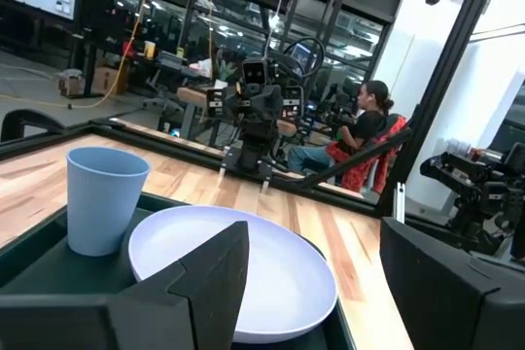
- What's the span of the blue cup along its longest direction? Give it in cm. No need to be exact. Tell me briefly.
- About 12 cm, I think.
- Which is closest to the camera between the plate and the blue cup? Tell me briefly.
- It looks like the blue cup is nearer.
